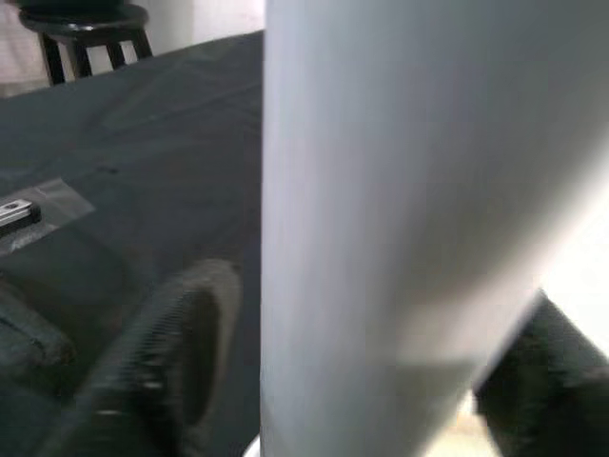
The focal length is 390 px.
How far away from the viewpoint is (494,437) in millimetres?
70

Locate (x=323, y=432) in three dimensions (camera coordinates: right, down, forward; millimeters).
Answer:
(3, 38, 70)

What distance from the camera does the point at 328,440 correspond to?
70mm

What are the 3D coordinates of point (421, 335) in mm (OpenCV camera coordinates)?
(18, 18, 62)

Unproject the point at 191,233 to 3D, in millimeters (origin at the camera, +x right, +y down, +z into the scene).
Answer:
(-79, 6, 267)

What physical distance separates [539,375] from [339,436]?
0.035m

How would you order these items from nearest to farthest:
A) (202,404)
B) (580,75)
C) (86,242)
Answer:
(580,75) → (202,404) → (86,242)

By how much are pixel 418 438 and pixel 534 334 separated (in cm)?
2.8

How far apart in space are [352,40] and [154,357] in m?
0.056

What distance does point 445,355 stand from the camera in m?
0.064

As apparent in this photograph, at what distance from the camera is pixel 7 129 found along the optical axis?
33.8cm

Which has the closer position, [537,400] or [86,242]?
[537,400]

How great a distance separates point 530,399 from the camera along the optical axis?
2.54 inches

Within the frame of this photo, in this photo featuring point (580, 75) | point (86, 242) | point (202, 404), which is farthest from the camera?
point (86, 242)

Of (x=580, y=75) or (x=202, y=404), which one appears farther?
(x=202, y=404)

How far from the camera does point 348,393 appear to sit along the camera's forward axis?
2.52 inches

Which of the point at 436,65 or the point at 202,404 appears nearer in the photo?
the point at 436,65

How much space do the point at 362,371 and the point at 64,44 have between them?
107.6 cm

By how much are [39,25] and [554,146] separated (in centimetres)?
108.9

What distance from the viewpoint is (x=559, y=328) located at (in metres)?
0.065

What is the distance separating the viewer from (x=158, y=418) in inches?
2.44

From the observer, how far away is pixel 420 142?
0.051 meters
